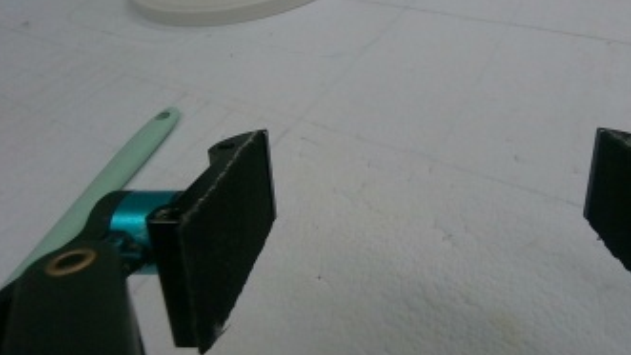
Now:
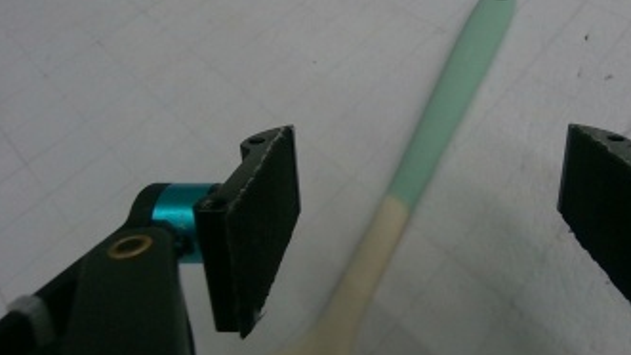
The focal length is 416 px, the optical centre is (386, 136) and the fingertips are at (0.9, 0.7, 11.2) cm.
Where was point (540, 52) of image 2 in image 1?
[183, 153]
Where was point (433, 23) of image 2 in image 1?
[113, 145]
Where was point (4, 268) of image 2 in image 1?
out of view
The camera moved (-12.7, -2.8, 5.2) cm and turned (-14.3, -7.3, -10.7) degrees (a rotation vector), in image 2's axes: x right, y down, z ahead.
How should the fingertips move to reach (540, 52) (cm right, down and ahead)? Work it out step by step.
Same point in image 1: (183, 153)
Lens distortion: small
Corrected for the turn = (183, 153) rotated by (14.3, 7.3, 10.7) degrees = (250, 17)
Parallax in x = 250 - 540 = -290 px
Pixels from centre = 250 - 386 = -136 px
Depth = (focal length * move right - pixels from centre * move ahead) / parallax = (416 * (-12.7) - (-136) * 5.2) / (-290) = (-5283.2 - (-707.2)) / (-290) = -4576 / (-290) = 15.8 cm
Right of the camera = (x - centre x) * depth / focal length = (540 - 386) * 15.8 / 416 = 5.8 cm
Down from the camera = (y - centre y) * depth / focal length = (52 - 136) * 15.8 / 416 = -3.2 cm
From the fingertips = (right, down, depth) - fingertips = (5.8, -3.2, 15.8) - (0.9, 0.7, 11.2) = (4.9, -3.9, 4.6) cm
Is that point where the fingertips would close? no
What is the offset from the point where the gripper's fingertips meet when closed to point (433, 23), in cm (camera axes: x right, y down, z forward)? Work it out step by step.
Same point in image 1: (113, 145)
Lens distortion: small
Corrected for the turn = (113, 145) rotated by (14.3, 7.3, 10.7) degrees = (187, -2)
Parallax in x = 187 - 433 = -246 px
Pixels from centre = 187 - 386 = -199 px
Depth = (focal length * move right - pixels from centre * move ahead) / parallax = (416 * (-12.7) - (-199) * 5.2) / (-246) = (-5283.2 - (-1034.8)) / (-246) = -4248.4 / (-246) = 17.3 cm
Right of the camera = (x - centre x) * depth / focal length = (433 - 386) * 17.3 / 416 = 2.0 cm
Down from the camera = (y - centre y) * depth / focal length = (23 - 136) * 17.3 / 416 = -4.7 cm
From the fingertips = (right, down, depth) - fingertips = (2.0, -4.7, 17.3) - (0.9, 0.7, 11.2) = (1.1, -5.4, 6.1) cm
Is that point where the fingertips would close? no
